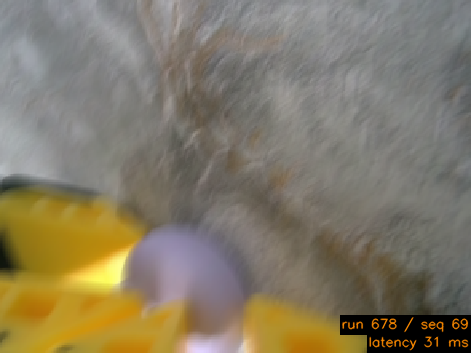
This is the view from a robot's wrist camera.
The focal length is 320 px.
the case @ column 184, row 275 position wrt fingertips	left: 0.010 m, up: 0.009 m and forward: 0.007 m
